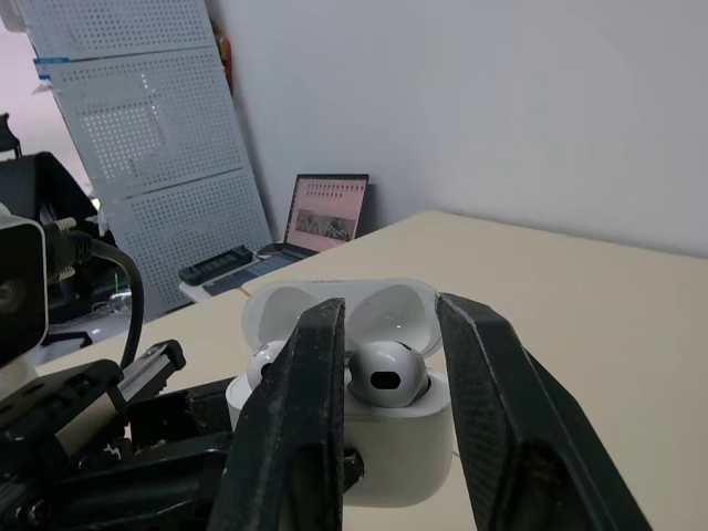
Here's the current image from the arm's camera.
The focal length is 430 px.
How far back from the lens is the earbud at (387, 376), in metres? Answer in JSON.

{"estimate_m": 0.104}

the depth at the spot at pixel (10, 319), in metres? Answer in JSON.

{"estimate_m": 0.122}

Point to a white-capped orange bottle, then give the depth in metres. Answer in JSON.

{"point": null, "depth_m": null}

